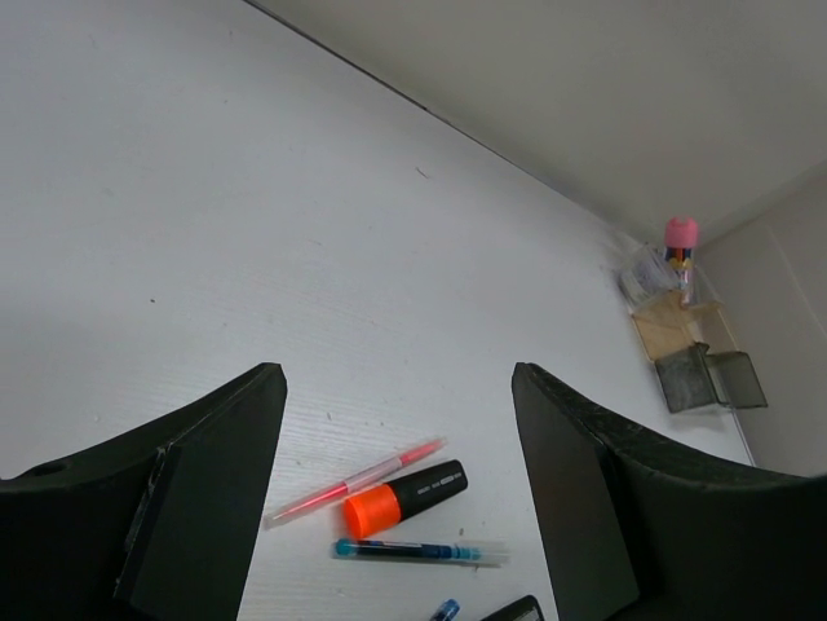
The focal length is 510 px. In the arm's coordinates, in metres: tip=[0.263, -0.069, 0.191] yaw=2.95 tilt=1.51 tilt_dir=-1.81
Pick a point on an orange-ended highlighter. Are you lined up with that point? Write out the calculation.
Orange-ended highlighter: pixel (402, 496)
Where the gripper would land if lowered straight down: (211, 508)
Gap right in the image ≈ 0.114 m
Gap up in the image ≈ 0.021 m
Image right, in the arm's axes = (cos(yaw), sin(yaw)) = (cos(2.95), sin(2.95)) = (-0.982, 0.190)
Image up, in the arm's axes = (-sin(yaw), cos(yaw)) = (-0.190, -0.982)
Move = gap right * image right + gap up * image up = 0.114 * (-0.982, 0.190) + 0.021 * (-0.190, -0.982) = (-0.116, 0.001) m
Goal = tip + move = (0.263, -0.069) + (-0.116, 0.001) = (0.147, -0.068) m
Length of the move = sqrt((-0.116)^2 + 0.001^2) = 0.116 m
Lined up (within 0.02 m)? 0.116 >= 0.02, so no
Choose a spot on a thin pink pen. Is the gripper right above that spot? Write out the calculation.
Thin pink pen: pixel (355, 483)
Where the gripper would land if lowered straight down: (211, 508)
Gap right in the image ≈ 0.086 m
Gap up in the image ≈ 0.028 m
Image right, in the arm's axes = (cos(yaw), sin(yaw)) = (cos(2.95), sin(2.95)) = (-0.982, 0.190)
Image up, in the arm's axes = (-sin(yaw), cos(yaw)) = (-0.190, -0.982)
Move = gap right * image right + gap up * image up = 0.086 * (-0.982, 0.190) + 0.028 * (-0.190, -0.982) = (-0.090, -0.011) m
Goal = tip + move = (0.263, -0.069) + (-0.090, -0.011) = (0.173, -0.080) m
Length of the move = sqrt((-0.090)^2 + (-0.011)^2) = 0.091 m
Lined up (within 0.02 m)? 0.091 >= 0.02, so no
